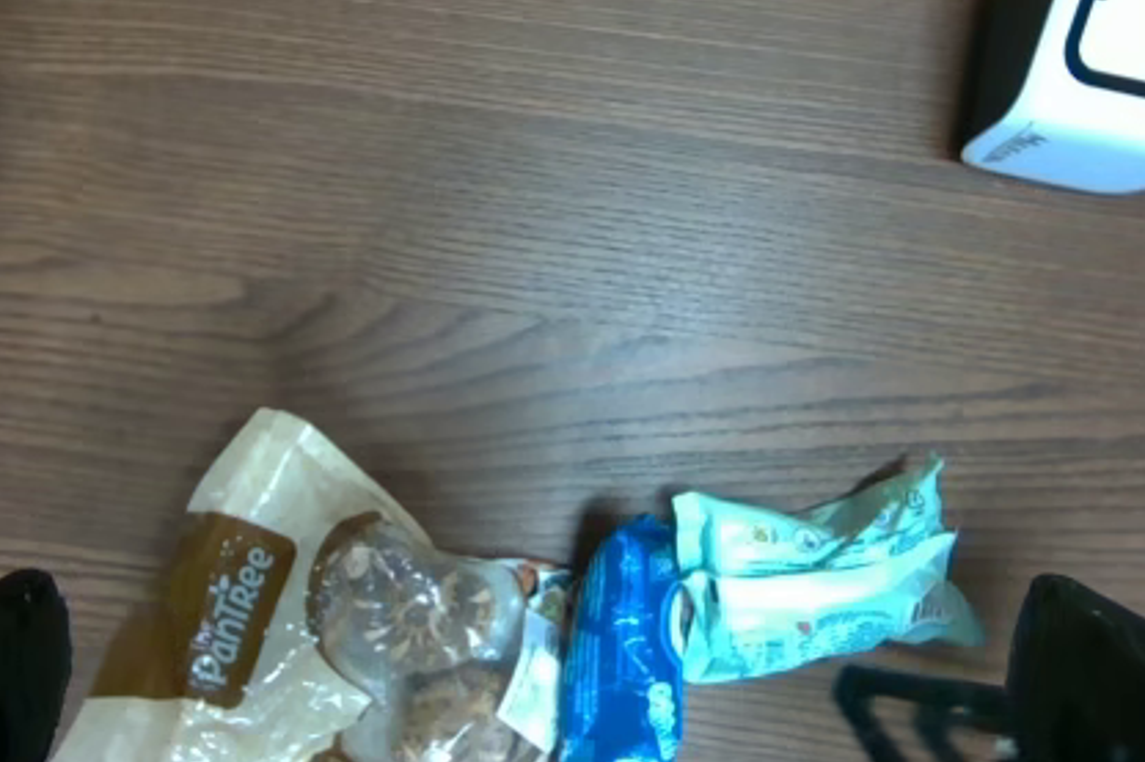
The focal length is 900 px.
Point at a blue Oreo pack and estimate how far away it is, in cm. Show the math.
Position in the image: (623, 661)
Edges: (568, 658), (678, 658)
Apparent size = 678 − 568 = 110 px
Real size ≈ 4.3 cm
Distance from the camera = focal length × real size / apparent size = 900 × 4.3 / 110 = 35.2 cm
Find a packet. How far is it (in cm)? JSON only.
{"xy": [331, 672], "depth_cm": 34.9}
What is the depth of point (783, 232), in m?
0.407
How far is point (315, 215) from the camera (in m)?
0.397
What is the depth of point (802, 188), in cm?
40.9
